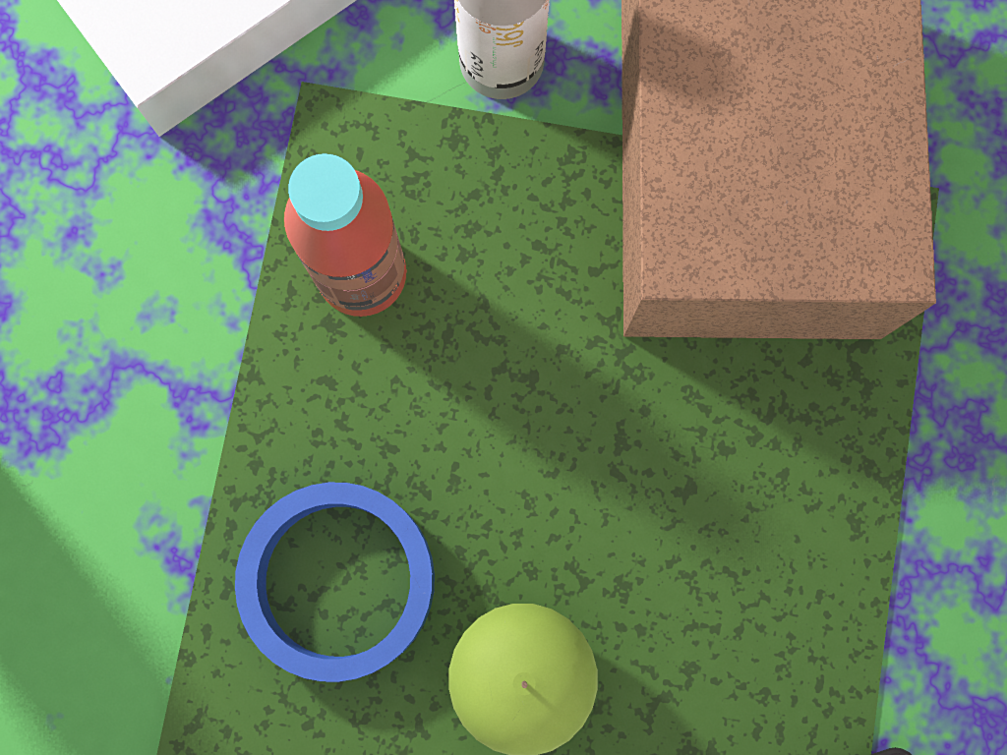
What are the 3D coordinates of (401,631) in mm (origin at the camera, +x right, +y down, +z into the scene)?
(-50, 125, 603)

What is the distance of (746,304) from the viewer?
0.575 meters

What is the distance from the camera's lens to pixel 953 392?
0.650 m

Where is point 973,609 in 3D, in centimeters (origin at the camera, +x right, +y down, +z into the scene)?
(24.1, 11.9, 63.1)

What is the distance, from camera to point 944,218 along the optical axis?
2.186 feet

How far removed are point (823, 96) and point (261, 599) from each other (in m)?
0.367

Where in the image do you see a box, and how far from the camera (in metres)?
(774, 168), 0.579 metres

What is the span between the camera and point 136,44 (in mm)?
637

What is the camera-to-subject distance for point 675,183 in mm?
578

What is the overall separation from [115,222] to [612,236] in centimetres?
26.8

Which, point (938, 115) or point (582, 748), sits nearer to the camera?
point (582, 748)

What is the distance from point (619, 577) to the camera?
63.2cm

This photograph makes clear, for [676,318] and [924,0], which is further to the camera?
[924,0]

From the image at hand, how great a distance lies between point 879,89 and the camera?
58.6cm

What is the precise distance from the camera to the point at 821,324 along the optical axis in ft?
2.028

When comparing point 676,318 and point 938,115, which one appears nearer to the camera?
point 676,318

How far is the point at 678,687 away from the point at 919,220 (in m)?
0.258

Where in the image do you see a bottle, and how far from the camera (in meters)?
[344,235], 0.539 meters

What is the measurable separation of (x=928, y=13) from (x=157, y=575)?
51.8 cm
